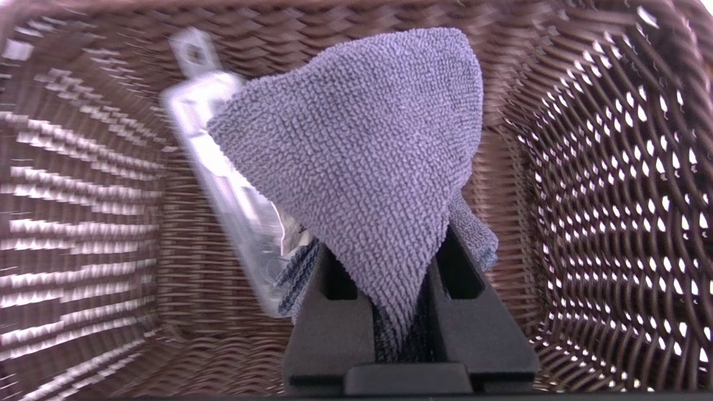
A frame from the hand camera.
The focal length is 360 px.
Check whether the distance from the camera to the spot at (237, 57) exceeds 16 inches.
no

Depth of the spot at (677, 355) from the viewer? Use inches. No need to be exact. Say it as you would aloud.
six inches

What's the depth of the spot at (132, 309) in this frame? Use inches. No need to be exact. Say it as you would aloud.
eight inches

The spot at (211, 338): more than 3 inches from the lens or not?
yes

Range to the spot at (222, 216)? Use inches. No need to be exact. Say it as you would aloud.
nine inches

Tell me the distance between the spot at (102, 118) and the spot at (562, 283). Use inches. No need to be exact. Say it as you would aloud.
eleven inches

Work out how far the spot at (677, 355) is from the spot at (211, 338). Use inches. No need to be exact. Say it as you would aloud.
nine inches

